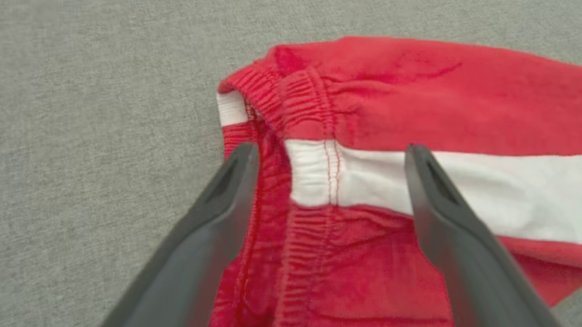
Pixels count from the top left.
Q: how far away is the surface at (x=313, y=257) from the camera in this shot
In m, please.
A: 0.120m
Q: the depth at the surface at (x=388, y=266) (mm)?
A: 134mm
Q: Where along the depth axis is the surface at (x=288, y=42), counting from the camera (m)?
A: 0.224m
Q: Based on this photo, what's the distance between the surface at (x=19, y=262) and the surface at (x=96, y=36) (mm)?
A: 127mm
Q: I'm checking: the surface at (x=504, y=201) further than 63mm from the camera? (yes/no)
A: yes
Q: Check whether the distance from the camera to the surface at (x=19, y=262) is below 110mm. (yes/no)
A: no
